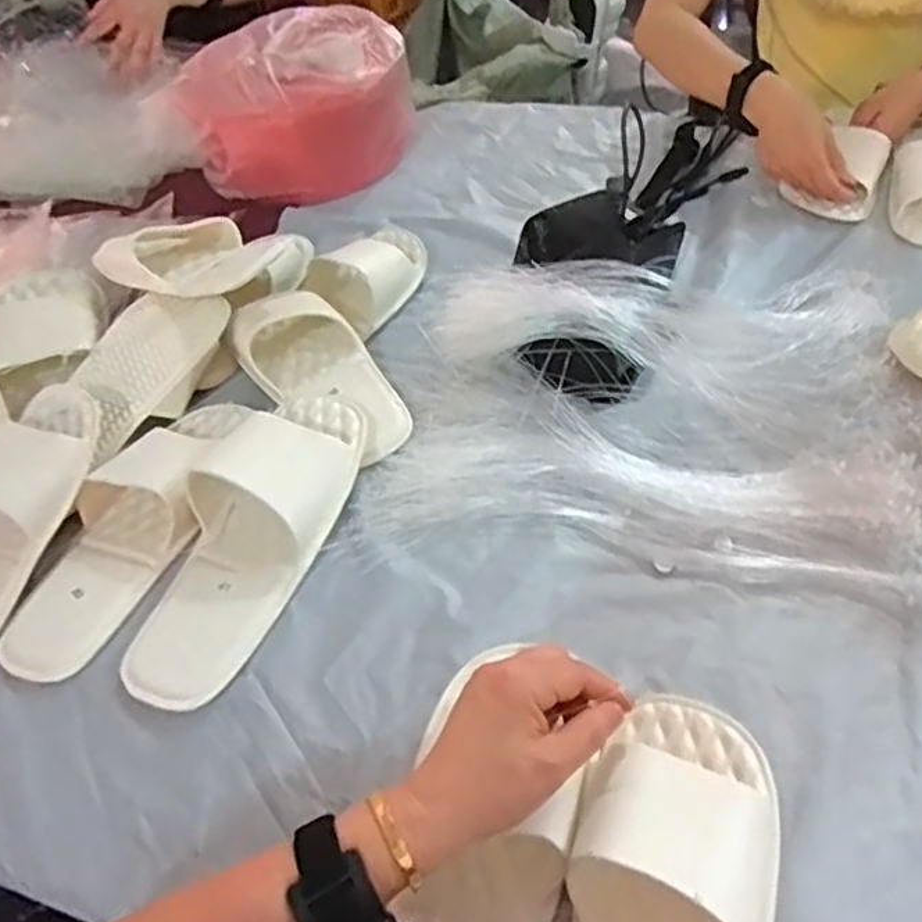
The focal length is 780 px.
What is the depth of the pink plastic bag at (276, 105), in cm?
99.9
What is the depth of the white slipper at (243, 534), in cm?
60.5
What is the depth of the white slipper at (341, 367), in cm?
70.4
